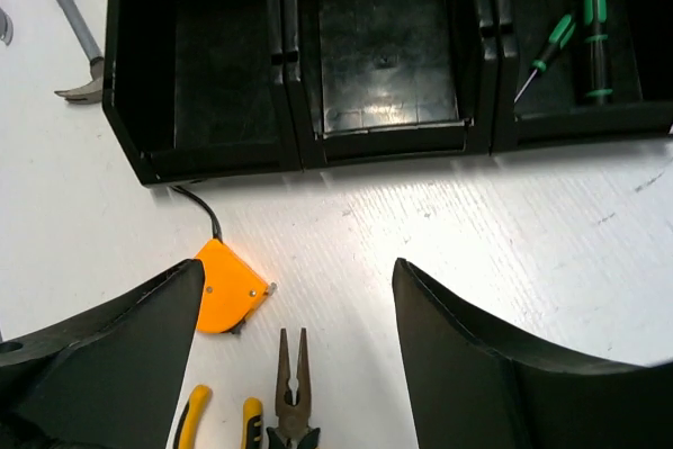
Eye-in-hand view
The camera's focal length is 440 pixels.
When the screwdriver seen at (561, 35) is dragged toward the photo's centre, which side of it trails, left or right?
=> right
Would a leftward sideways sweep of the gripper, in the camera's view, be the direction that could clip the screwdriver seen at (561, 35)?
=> no
